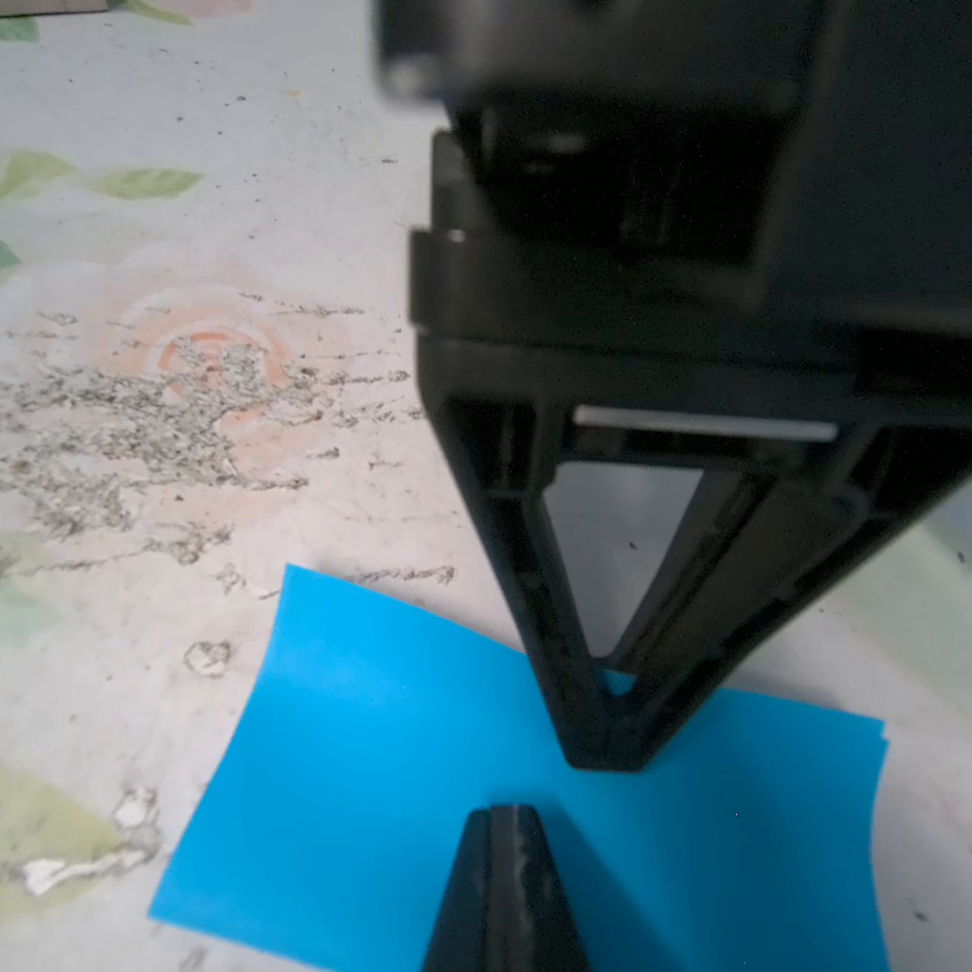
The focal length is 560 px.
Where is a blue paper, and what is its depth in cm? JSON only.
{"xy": [395, 730], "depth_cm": 10.6}
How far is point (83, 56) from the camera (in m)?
0.20
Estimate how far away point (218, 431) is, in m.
0.13
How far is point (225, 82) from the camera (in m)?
0.21
